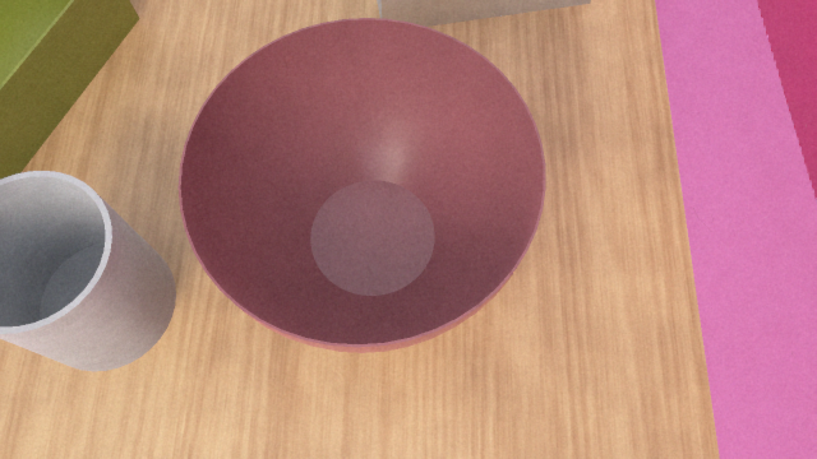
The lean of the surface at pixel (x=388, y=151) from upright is 44 degrees.
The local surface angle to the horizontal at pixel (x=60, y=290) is 0 degrees.
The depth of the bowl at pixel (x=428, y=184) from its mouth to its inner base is 9.2 centimetres.
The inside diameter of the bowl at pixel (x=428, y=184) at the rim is 17.2 centimetres.
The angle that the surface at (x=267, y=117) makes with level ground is 65 degrees.
